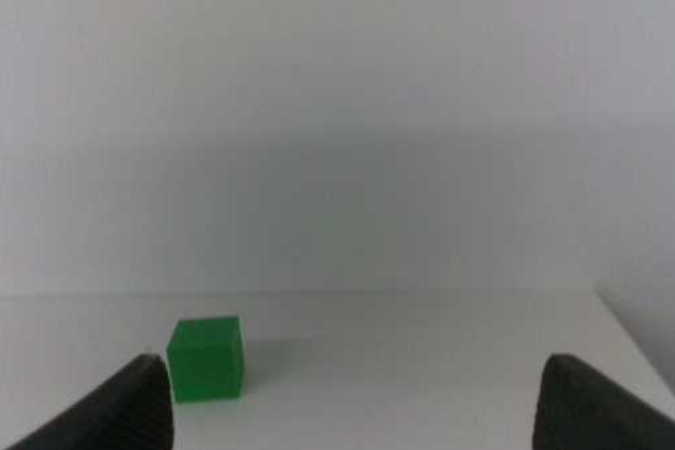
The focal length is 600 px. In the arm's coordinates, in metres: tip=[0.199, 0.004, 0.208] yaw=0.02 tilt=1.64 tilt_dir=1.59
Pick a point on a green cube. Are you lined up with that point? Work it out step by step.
Green cube: pixel (205, 358)
Where the gripper would land if it went straight down: below the picture
Gap right in the picture ≈ -0.109 m
Gap up in the picture ≈ 0.321 m
Picture right, in the arm's axes = (cos(yaw), sin(yaw)) = (cos(0.02), sin(0.02)) = (1.000, 0.020)
Picture up, in the arm's axes = (-sin(yaw), cos(yaw)) = (-0.020, 1.000)
Move = gap right · picture right + gap up · picture up = -0.109 · (1.000, 0.020) + 0.321 · (-0.020, 1.000) = (-0.115, 0.319) m
New position = tip + move = (0.199, 0.004) + (-0.115, 0.319) = (0.084, 0.323) m
Distance to move = √((-0.115)² + 0.319²) = 0.339 m
Lined up (within 0.02 m)? 0.339 ≥ 0.02, so no
